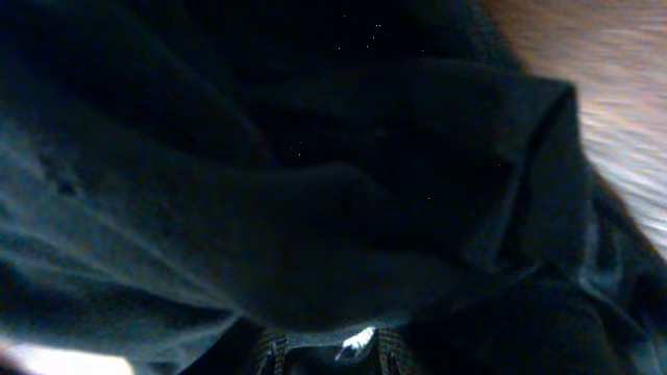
The distance from the camera to the spot at pixel (301,88) comes out to 8 cm.
The distance from the camera to the spot at pixel (248,356) comes out to 7 cm.
The distance from the camera to the spot at pixel (470,161) comes out to 8 cm.
The distance from the camera to the spot at pixel (269,354) comes out to 8 cm.
